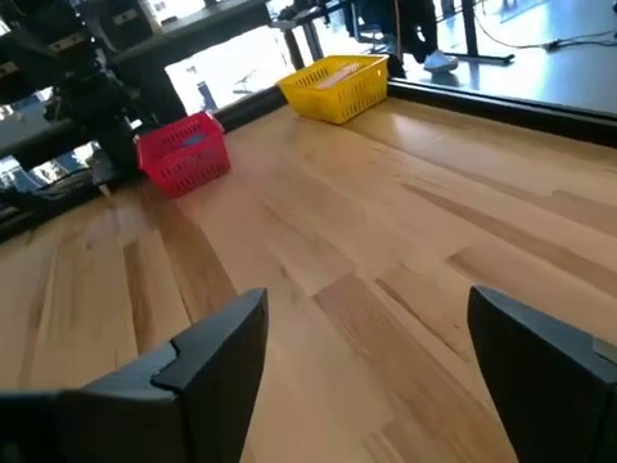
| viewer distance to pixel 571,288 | 10 inches |
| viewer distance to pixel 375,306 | 11 inches |
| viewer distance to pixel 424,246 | 12 inches |
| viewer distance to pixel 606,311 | 9 inches |
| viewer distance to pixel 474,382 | 9 inches |
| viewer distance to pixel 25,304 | 18 inches |
